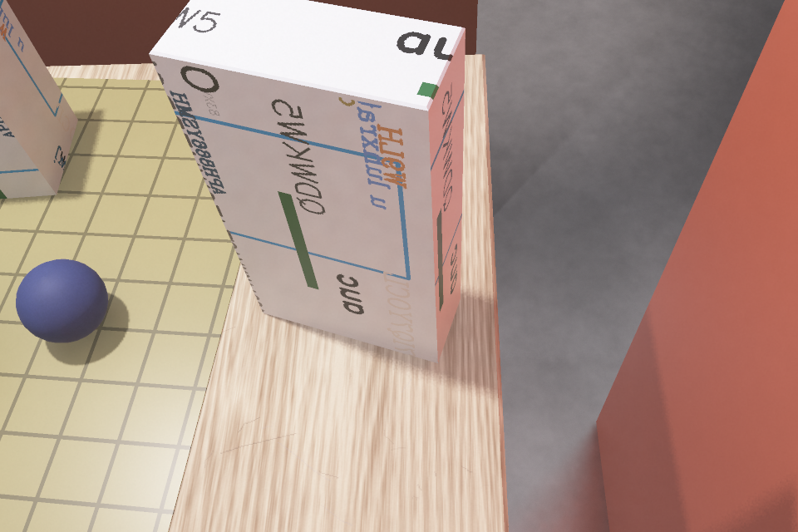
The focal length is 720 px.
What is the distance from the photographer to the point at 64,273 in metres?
0.329

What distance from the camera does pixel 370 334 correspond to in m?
0.334

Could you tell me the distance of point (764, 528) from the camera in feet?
1.503

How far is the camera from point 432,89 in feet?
0.672

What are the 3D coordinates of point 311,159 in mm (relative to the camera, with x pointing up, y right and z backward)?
(35, -29, -238)

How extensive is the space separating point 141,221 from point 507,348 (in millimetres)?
737

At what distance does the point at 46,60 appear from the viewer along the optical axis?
2.865 feet

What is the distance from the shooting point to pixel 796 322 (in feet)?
1.356

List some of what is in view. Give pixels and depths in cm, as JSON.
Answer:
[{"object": "ball", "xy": [61, 301], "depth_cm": 32.5}]

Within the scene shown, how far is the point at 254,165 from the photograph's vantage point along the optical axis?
0.829 feet

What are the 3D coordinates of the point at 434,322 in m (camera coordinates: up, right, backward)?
(-0.024, 0.015, -0.303)

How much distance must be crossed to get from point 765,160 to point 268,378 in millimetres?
334

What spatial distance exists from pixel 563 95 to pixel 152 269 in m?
1.092

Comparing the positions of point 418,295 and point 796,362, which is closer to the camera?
point 418,295

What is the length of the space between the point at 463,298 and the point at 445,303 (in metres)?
0.044

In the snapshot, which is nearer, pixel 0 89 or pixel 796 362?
pixel 0 89

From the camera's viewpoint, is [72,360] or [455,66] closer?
[455,66]

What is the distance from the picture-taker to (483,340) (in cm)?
34.1
